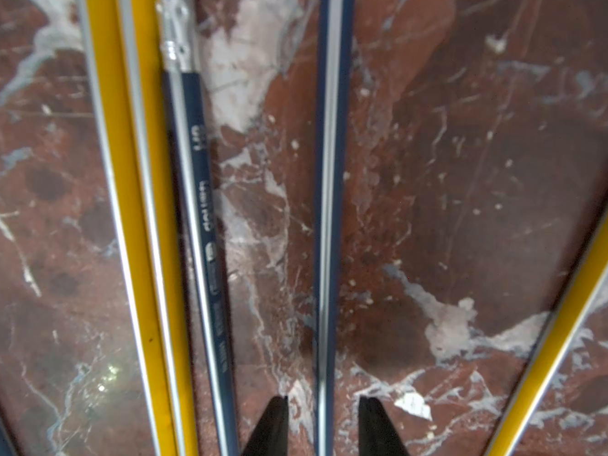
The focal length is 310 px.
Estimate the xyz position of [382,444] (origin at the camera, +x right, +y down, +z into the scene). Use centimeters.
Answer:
(1.8, 4.7, 7.0)

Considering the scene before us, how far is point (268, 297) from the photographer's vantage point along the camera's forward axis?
95 millimetres

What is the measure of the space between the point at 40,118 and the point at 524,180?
12.2cm

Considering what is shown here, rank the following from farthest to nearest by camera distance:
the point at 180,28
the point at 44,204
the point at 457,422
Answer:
the point at 457,422, the point at 44,204, the point at 180,28

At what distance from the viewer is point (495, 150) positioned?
0.247ft

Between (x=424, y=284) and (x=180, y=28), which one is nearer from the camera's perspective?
(x=180, y=28)

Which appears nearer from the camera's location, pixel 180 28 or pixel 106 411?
pixel 180 28

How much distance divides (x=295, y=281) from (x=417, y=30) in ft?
0.220

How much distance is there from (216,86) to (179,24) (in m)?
0.013

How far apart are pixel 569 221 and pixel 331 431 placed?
0.331 feet

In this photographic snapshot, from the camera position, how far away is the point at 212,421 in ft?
0.384

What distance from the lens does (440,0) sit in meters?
0.065

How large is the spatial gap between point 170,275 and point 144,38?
5.3 cm

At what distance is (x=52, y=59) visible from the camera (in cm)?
7.3

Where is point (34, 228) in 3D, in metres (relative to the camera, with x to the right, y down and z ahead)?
(-0.074, 0.000, 0.090)

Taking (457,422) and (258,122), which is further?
(457,422)

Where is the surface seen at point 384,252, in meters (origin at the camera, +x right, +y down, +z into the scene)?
(0.023, 0.007, 0.087)

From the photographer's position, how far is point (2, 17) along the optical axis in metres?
0.071

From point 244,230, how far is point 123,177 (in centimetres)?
3.1

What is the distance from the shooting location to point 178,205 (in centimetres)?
8.5

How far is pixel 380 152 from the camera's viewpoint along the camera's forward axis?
0.077 metres

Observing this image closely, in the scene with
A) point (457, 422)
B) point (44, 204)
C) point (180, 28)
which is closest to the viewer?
point (180, 28)

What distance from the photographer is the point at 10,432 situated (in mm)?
123
